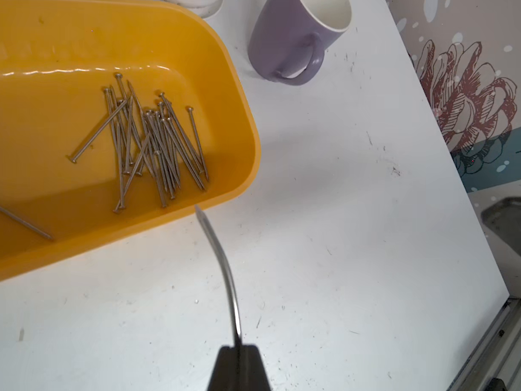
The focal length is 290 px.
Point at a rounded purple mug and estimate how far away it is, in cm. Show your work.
Pixel: (304, 18)
Edges: (266, 1), (330, 43)
Size in the image = sqrt((330 - 266)**2 + (43 - 1)**2) = 77 px
True size ~ 8.0 cm
Depth = focal length * true size / size in the image = 290 * 8.0 / 77 = 30.1 cm
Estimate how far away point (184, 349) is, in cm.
24.3
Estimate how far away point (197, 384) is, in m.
0.242
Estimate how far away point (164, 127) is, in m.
0.275
